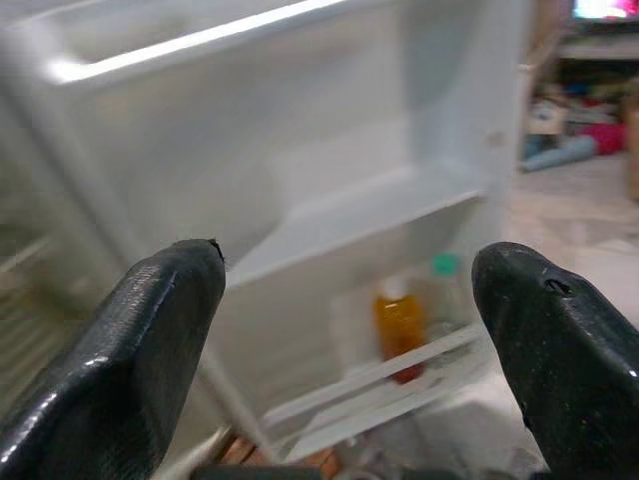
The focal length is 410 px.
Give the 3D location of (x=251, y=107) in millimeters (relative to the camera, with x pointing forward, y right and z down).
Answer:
(355, -63, -117)

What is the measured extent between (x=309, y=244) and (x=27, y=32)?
264 mm

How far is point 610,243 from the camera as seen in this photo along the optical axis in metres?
1.079

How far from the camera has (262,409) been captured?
52.6cm

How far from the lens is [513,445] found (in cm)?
77.3

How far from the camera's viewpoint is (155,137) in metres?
0.333

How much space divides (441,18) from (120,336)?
1.180ft

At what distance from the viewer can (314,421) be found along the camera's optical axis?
54.8 centimetres

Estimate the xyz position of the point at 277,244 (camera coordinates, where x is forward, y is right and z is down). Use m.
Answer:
(0.414, -0.047, 0.004)

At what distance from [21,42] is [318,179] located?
25.7cm

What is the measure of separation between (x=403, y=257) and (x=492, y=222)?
10.9 cm

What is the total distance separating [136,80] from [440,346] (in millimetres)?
458

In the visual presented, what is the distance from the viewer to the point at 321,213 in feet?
1.410

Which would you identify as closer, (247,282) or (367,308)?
(247,282)

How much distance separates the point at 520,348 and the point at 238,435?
64.2cm

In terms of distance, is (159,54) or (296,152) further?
(296,152)

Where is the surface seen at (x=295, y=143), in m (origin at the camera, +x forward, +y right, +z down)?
(0.391, -0.027, -0.094)

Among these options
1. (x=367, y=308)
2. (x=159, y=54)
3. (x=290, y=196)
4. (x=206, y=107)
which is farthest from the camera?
(x=367, y=308)

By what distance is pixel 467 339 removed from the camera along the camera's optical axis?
0.532m

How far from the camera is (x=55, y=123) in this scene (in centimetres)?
26.8

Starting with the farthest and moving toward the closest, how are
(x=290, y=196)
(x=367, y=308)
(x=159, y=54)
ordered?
1. (x=367, y=308)
2. (x=290, y=196)
3. (x=159, y=54)

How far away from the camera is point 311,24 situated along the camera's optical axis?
11.19 inches

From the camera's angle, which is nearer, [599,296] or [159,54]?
[599,296]
